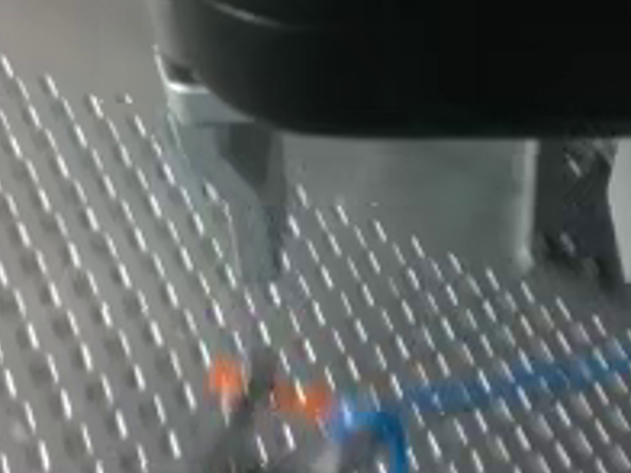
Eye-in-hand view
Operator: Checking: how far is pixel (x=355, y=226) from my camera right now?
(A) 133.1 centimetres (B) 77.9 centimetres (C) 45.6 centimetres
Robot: C
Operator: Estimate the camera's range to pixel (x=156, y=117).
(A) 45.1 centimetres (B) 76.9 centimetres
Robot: A
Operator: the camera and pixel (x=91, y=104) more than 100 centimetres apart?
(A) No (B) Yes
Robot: A
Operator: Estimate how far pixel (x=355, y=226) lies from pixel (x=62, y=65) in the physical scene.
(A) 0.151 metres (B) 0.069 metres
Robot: A
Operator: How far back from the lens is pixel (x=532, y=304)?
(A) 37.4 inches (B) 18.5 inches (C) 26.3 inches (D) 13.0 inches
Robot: B
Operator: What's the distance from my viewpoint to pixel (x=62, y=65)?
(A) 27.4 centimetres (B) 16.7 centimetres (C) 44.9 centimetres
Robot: C
